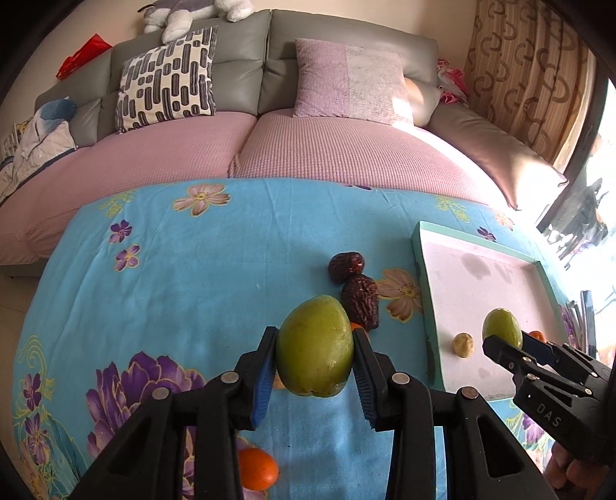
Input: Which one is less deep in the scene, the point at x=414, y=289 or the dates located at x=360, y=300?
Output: Should be the dates located at x=360, y=300.
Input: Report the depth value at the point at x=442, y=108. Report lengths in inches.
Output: 28.8in.
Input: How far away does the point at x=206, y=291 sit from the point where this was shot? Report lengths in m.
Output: Maybe 0.226m.
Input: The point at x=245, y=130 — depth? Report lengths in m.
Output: 0.619m, roughly.
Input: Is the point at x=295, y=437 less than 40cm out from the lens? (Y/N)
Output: Y.
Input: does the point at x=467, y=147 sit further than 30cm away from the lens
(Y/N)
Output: Y.
